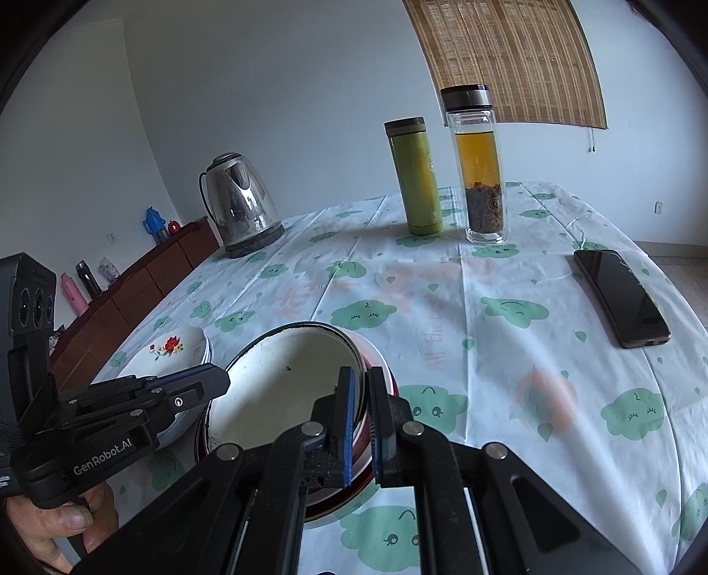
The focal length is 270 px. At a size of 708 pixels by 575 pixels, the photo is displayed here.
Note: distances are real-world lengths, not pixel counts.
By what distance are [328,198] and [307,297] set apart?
1.653m

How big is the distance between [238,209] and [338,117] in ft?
4.292

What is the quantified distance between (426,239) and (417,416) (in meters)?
0.293

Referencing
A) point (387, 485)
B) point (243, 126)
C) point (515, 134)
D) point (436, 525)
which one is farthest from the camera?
point (243, 126)

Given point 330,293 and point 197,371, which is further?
point 330,293

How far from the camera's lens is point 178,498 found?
0.045 m

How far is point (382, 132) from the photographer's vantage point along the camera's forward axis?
1431 mm

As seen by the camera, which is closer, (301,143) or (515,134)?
(515,134)

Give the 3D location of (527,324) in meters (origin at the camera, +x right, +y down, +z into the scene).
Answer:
(0.154, 0.018, 0.211)

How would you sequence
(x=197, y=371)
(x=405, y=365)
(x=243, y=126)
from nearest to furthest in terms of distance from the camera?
(x=197, y=371)
(x=405, y=365)
(x=243, y=126)

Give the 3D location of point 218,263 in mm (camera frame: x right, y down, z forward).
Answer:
(-349, -105, 622)

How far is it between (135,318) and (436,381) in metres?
2.154

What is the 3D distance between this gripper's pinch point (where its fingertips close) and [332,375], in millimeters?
29

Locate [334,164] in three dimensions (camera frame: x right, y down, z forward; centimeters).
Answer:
(-14.6, -93.3, 164.1)

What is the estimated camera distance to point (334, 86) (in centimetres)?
129.1

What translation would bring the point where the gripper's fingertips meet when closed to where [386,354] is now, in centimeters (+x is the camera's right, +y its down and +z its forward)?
(2.5, 0.7, 10.5)

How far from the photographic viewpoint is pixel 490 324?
221 mm

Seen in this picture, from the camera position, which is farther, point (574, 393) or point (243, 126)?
point (243, 126)

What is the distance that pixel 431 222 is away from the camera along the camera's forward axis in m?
0.403

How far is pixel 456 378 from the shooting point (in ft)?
0.632

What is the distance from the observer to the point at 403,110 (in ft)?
4.301

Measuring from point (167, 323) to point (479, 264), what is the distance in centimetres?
52.8

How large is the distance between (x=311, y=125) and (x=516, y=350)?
72.12 inches

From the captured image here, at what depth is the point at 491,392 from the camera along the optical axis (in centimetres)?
17.2

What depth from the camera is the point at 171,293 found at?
0.570 meters

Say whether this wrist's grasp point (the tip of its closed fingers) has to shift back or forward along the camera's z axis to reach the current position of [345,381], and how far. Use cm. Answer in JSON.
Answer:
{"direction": "back", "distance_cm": 2.5}

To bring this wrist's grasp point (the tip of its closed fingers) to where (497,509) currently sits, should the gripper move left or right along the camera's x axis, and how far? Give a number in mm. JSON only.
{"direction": "right", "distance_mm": 33}
